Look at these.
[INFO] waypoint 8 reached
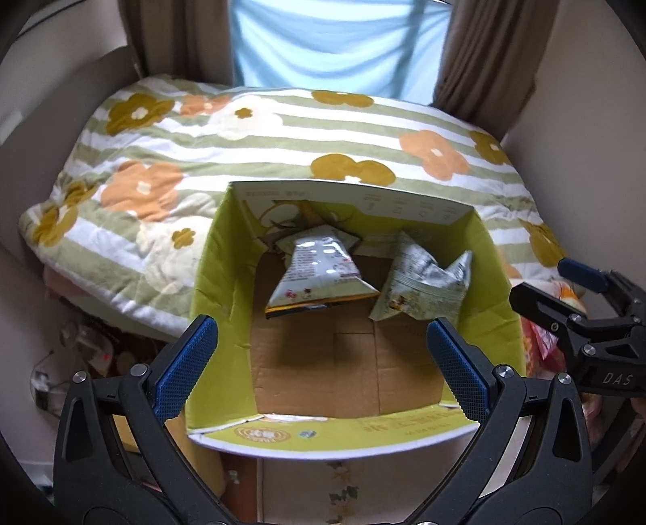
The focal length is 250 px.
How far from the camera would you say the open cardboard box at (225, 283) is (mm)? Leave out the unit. 245
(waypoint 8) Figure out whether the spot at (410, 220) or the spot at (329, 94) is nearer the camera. spot at (410, 220)
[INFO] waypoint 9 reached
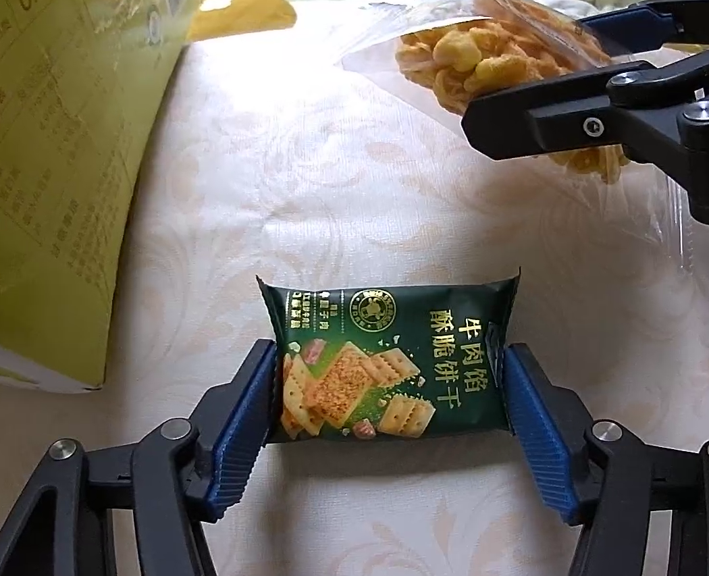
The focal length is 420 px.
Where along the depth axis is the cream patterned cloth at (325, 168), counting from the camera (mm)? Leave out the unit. 148
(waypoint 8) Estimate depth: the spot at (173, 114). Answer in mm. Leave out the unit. 764
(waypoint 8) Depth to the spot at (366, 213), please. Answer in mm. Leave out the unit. 297
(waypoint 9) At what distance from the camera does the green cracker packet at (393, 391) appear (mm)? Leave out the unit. 104
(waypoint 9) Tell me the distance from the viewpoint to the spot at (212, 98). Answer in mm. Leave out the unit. 166
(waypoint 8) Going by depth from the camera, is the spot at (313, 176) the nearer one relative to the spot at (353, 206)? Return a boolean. False
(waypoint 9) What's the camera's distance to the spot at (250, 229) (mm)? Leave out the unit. 139
